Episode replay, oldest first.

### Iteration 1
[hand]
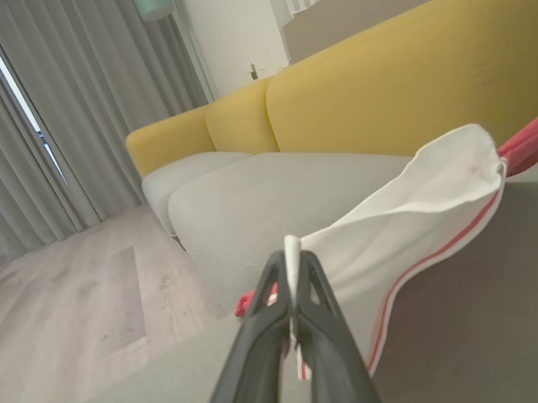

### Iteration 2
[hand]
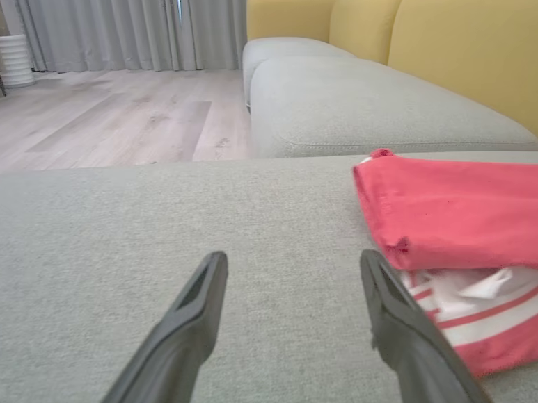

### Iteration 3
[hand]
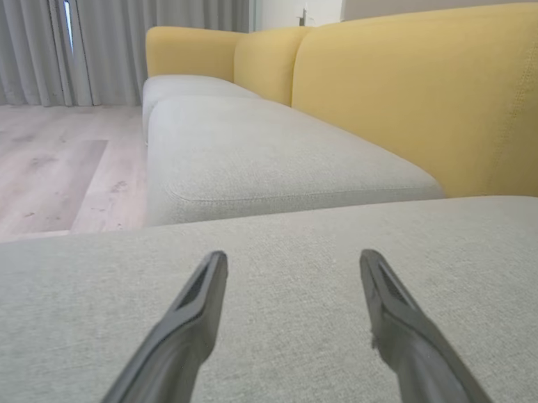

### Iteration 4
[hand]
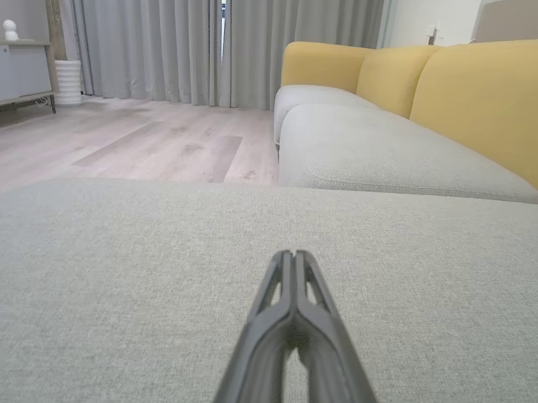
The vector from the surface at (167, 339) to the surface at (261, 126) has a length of 107.8 inches.
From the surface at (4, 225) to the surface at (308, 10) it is 141.2 inches.
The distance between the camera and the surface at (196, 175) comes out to 64.5 inches.
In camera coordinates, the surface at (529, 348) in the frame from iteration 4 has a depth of 8.4 inches.
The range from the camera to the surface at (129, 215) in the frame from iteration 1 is 123.6 inches.
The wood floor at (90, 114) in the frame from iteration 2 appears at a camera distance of 79.8 inches.
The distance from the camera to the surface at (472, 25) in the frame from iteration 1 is 26.7 inches.
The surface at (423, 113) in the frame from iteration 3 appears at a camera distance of 30.2 inches.
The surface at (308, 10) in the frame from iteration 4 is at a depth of 132.1 inches.
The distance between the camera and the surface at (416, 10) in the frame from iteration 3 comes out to 47.5 inches.
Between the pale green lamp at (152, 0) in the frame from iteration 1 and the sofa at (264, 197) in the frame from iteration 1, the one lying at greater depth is the pale green lamp.
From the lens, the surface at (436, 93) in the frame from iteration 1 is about 30.4 inches away.
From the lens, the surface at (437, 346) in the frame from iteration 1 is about 9.5 inches away.
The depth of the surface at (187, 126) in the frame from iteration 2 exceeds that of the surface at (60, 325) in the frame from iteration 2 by 64.5 inches.
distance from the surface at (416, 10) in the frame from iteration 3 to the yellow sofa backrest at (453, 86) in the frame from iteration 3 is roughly 27.1 inches
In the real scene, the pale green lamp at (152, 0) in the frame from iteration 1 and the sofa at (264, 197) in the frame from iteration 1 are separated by 104.3 inches, point to point.
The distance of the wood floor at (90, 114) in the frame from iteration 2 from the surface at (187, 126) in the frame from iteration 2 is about 25.0 inches.
